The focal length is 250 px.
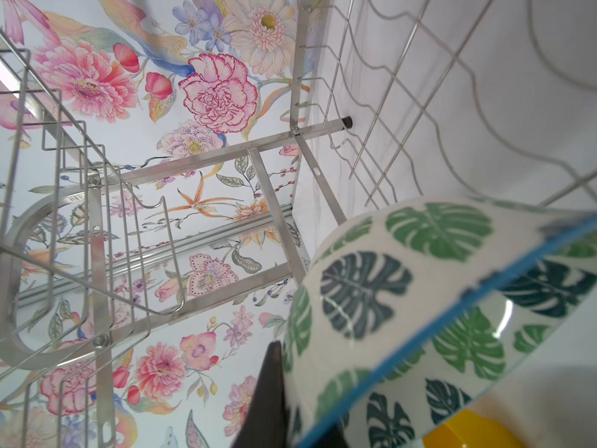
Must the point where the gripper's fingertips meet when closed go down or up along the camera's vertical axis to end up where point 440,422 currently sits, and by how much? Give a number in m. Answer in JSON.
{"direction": "down", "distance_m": 0.040}

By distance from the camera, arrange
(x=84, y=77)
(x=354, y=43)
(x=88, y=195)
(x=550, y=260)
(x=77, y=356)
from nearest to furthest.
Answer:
1. (x=550, y=260)
2. (x=77, y=356)
3. (x=88, y=195)
4. (x=354, y=43)
5. (x=84, y=77)

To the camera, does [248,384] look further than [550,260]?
Yes

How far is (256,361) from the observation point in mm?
697

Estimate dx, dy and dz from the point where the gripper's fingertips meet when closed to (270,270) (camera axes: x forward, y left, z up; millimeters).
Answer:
(153, 23, 4)

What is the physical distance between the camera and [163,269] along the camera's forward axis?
0.757 metres

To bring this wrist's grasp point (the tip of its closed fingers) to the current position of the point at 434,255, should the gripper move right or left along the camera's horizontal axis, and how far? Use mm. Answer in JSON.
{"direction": "right", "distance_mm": 37}

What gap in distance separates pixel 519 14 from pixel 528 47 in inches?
0.78

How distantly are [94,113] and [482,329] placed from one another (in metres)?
0.518

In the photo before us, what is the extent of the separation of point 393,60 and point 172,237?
0.702 meters

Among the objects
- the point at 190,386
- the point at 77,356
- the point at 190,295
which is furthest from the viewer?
the point at 190,295

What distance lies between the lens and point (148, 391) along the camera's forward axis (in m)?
0.637

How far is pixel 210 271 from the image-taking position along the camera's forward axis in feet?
2.541

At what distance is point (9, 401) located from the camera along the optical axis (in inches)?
23.32

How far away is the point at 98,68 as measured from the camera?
325 mm

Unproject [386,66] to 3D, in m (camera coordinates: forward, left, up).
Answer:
(0.262, -0.092, 0.156)

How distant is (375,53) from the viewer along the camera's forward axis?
0.893 feet

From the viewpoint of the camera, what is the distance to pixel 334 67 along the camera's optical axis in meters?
0.352

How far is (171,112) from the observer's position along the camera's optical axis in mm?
420

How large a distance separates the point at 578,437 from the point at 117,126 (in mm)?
631

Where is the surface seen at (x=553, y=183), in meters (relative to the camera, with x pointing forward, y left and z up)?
(0.168, -0.163, 0.024)

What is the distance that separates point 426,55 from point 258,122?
0.359 meters

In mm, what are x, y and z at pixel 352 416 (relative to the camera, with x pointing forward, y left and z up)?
(118, -24, -81)

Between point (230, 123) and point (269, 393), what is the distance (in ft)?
1.630

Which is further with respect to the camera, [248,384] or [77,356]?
[248,384]

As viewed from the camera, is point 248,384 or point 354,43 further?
point 248,384

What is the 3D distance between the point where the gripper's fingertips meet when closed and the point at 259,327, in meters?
0.685
